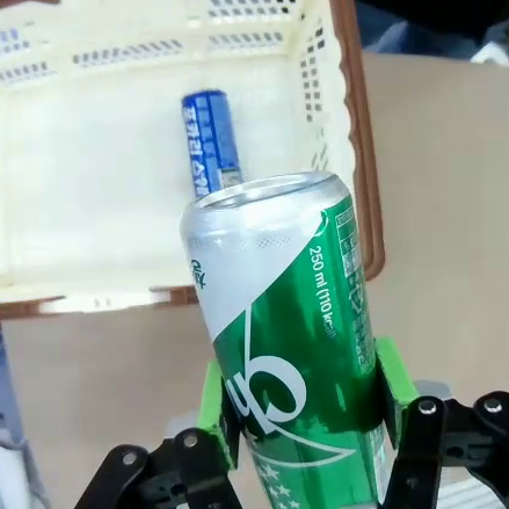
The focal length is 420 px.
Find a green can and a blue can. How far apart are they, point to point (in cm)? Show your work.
Green can: pixel (290, 324), depth ≈ 9.9 cm
Blue can: pixel (211, 144), depth ≈ 41.6 cm
Difference across the image ≈ 15.3 cm
Depth difference = 41.6 - 9.9 = 31.7 cm
Straight-line distance = √(difference across the image² + depth difference²) = √(15.3² + 31.7²) = 35.2 cm
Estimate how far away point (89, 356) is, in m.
0.45
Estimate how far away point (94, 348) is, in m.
0.45
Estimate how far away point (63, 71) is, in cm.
39.7
